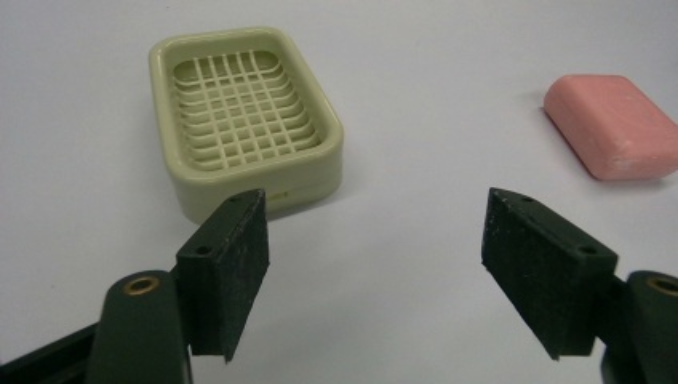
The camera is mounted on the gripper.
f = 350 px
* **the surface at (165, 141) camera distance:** 0.158 m
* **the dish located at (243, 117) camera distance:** 0.193 m
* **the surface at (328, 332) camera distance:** 0.142 m
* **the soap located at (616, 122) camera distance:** 0.202 m
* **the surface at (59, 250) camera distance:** 0.153 m
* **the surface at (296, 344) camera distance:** 0.138 m
